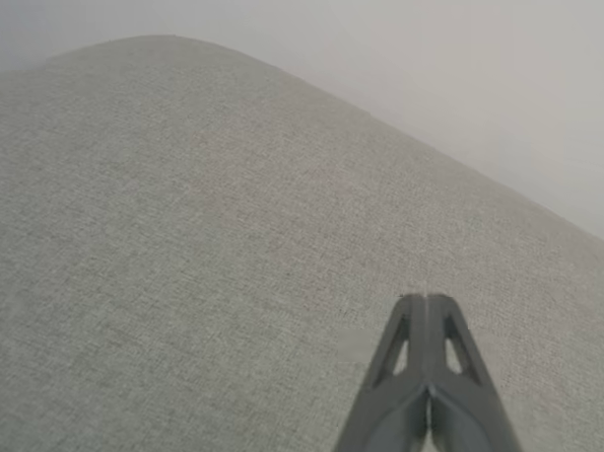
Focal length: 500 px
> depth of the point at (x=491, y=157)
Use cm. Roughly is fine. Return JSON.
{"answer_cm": 60}
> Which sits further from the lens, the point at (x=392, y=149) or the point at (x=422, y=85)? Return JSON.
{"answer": "point at (x=422, y=85)"}
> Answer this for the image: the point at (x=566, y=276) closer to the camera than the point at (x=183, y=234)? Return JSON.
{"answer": false}
